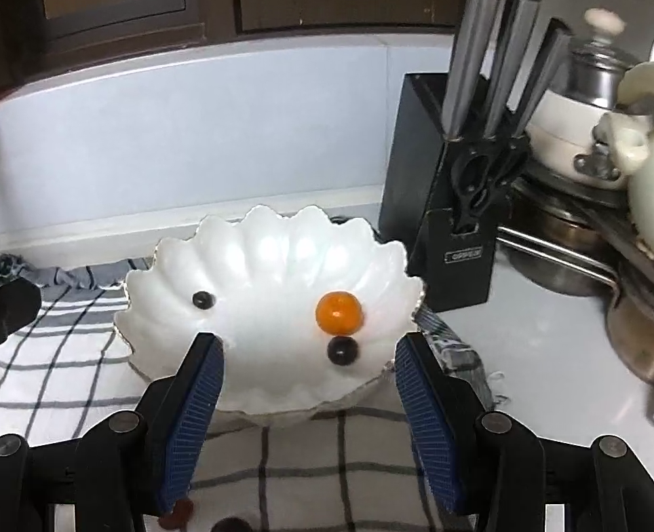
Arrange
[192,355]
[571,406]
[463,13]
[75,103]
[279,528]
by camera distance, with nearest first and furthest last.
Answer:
[192,355], [463,13], [279,528], [571,406], [75,103]

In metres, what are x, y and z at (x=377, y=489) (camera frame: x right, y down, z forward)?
(0.039, 0.170, 0.284)

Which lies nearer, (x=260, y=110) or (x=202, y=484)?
(x=202, y=484)

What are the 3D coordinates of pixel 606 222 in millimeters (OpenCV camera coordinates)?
(273, -35, 340)

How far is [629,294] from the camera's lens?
1.066 ft

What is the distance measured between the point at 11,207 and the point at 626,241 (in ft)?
2.41

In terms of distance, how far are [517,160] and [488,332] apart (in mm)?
182

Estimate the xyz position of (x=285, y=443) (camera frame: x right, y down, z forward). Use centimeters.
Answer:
(-3.2, 14.5, 31.9)

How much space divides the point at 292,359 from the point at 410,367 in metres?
0.29

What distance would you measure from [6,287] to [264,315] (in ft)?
1.06

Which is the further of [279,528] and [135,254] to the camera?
[135,254]

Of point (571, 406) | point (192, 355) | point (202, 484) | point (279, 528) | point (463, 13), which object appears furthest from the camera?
point (571, 406)

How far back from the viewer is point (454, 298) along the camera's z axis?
0.43m

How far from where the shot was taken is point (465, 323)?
1.394ft

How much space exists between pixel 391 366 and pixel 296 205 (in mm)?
295

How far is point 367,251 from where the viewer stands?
1.471 ft

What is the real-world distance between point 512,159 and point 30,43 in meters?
0.67

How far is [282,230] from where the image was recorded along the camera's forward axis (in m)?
0.48

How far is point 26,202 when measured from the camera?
462mm

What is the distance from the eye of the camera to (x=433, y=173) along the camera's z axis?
340mm

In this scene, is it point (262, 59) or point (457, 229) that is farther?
point (262, 59)

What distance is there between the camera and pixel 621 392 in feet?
1.07

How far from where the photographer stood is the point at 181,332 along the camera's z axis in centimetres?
40.4
